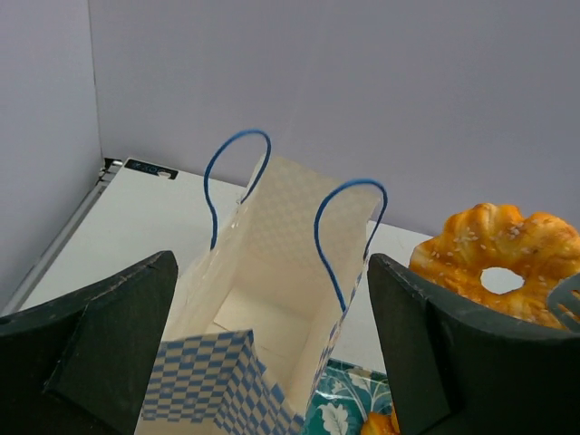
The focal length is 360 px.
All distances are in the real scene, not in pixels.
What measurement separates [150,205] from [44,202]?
0.591 ft

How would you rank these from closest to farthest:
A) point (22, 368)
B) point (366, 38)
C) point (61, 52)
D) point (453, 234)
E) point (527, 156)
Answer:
point (22, 368) < point (453, 234) < point (61, 52) < point (366, 38) < point (527, 156)

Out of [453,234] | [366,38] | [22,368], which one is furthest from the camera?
[366,38]

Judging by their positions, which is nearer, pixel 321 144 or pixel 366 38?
pixel 366 38

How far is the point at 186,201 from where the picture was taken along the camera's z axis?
2.436 ft

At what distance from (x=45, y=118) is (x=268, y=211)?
1.223 ft

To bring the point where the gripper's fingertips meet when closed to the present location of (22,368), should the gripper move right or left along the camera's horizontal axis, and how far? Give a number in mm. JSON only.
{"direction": "left", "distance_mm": 43}

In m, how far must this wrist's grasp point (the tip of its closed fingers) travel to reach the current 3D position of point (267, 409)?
0.174

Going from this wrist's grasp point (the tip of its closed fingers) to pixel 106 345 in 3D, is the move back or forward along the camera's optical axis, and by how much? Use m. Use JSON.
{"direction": "back", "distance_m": 0.055}

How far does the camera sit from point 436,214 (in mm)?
844

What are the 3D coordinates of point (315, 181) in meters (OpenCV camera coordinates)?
(0.040, -0.049, 0.443)

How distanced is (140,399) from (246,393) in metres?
0.201

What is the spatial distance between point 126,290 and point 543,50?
755 millimetres

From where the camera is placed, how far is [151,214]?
0.692m

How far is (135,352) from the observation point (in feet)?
0.368

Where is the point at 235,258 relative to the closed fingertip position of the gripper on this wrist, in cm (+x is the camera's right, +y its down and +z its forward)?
(-6.5, 3.9, 37.4)

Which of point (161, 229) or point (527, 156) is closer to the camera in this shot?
point (161, 229)

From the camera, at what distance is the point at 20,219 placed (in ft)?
1.743

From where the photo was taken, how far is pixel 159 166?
799mm

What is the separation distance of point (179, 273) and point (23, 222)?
249 mm

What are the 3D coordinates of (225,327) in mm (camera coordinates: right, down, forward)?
(-91, 168, 559)

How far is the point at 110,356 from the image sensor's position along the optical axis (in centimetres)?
9.6

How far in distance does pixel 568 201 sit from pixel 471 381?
953mm

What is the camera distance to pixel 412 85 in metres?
0.649

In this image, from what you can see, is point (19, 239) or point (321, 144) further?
point (321, 144)

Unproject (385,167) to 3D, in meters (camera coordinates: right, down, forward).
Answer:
(0.221, -0.117, 0.770)

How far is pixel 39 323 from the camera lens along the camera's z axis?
3.00 inches
